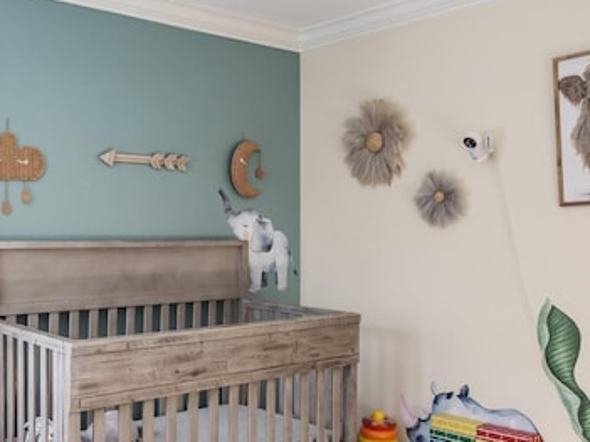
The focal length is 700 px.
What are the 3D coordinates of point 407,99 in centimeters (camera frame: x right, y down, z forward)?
(55, -60, 360)

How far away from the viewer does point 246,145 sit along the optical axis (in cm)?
376

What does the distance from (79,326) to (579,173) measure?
2.21 meters

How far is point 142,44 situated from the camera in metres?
3.32

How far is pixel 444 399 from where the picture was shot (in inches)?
136

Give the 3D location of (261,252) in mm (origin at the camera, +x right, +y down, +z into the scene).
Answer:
(-189, 176, 3883)

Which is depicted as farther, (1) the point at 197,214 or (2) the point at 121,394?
(1) the point at 197,214

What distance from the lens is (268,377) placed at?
109 inches

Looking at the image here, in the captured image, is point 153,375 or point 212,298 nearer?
point 153,375

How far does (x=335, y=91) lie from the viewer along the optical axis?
3.92 meters

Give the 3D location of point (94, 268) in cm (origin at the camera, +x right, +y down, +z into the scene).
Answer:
(-90, 21, 307)

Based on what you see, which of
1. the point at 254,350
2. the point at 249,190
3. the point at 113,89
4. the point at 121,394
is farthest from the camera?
the point at 249,190

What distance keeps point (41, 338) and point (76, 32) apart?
1474mm

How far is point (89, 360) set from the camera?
2.19 m

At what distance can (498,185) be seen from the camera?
3.27 metres

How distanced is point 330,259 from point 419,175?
72 cm

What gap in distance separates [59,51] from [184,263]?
3.82ft

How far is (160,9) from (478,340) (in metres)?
2.16

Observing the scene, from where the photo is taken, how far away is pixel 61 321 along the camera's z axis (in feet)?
9.89

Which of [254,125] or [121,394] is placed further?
[254,125]

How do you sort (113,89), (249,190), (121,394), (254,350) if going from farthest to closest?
(249,190) → (113,89) → (254,350) → (121,394)

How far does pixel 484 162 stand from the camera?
10.9 ft

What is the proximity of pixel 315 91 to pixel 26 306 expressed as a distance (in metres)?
2.04
